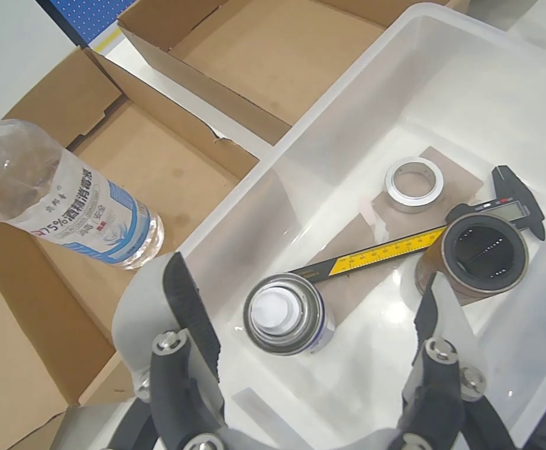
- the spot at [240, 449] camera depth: 5.7 cm
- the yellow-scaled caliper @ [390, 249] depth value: 22.8 cm
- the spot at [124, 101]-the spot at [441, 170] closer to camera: The spot at [441, 170]
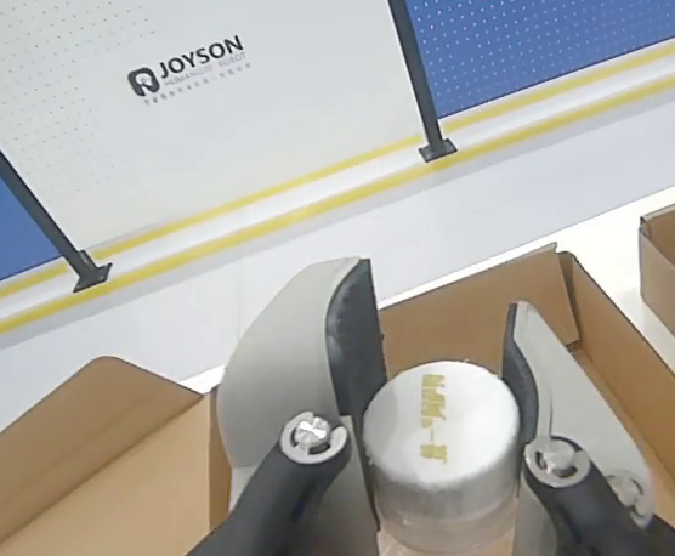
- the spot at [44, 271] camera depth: 257.4 cm
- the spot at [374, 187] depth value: 225.5 cm
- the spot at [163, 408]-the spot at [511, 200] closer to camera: The spot at [163, 408]
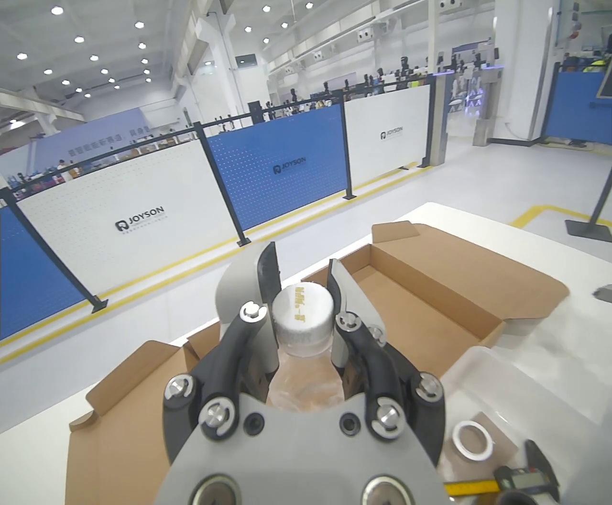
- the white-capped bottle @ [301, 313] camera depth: 11.1 cm
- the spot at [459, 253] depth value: 57.4 cm
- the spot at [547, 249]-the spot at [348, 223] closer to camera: The spot at [547, 249]
